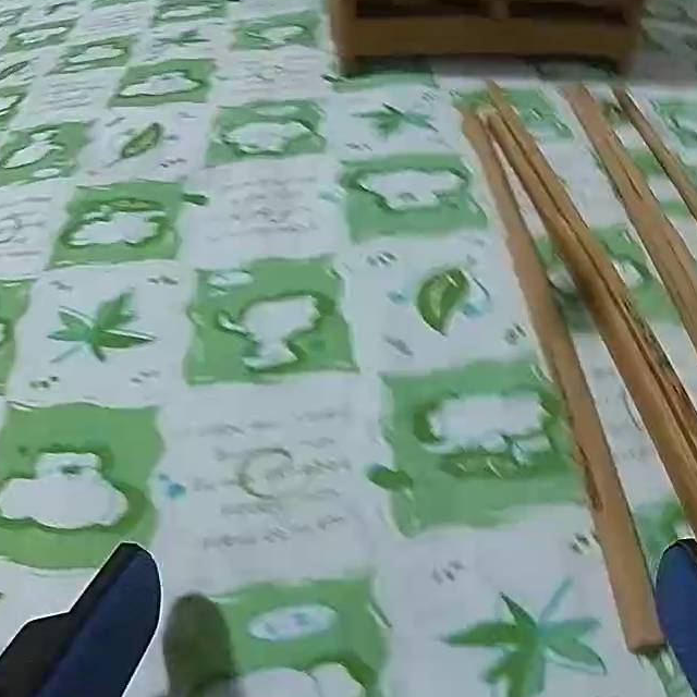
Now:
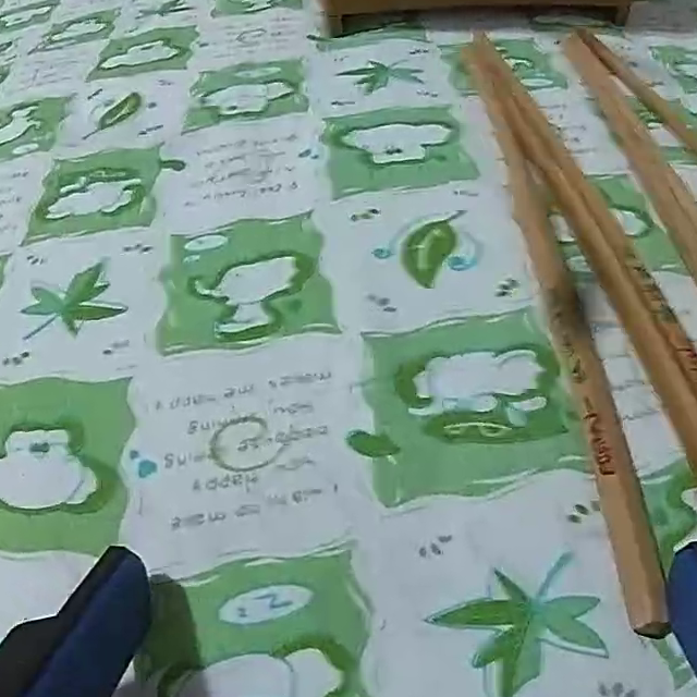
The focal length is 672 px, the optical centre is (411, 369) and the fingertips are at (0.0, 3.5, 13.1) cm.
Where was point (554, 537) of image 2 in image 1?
[556, 565]
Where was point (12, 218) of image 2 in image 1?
[36, 242]
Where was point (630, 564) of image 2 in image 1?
[624, 589]
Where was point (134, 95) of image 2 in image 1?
[155, 126]
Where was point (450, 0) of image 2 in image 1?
[459, 46]
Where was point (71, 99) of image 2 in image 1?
[91, 125]
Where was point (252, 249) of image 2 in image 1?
[274, 287]
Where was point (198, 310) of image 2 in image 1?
[224, 344]
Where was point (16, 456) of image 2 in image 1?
[47, 477]
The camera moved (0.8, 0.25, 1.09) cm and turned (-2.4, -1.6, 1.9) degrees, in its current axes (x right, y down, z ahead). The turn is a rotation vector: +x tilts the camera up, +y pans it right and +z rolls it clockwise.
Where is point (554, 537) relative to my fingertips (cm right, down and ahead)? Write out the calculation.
Same point in image 1: (556, 565)
Lens distortion: too large to triangulate
Depth ≈ 12.1 cm
Right of the camera ≈ 2.7 cm
Down from the camera ≈ 3.2 cm
Offset = (right, down, depth) - fingertips = (2.7, 3.2, 12.1) - (0.0, 3.5, 13.1) = (2.7, -0.3, -1.0) cm
Between the fingers? maybe
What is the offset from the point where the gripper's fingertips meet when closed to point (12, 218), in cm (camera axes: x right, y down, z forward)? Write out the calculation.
Same point in image 1: (36, 242)
Lens distortion: too large to triangulate
Depth ≈ 17.6 cm
Right of the camera ≈ -12.2 cm
Down from the camera ≈ -4.6 cm
Offset = (right, down, depth) - fingertips = (-12.2, -4.6, 17.6) - (0.0, 3.5, 13.1) = (-12.2, -8.1, 4.5) cm
Between the fingers? no
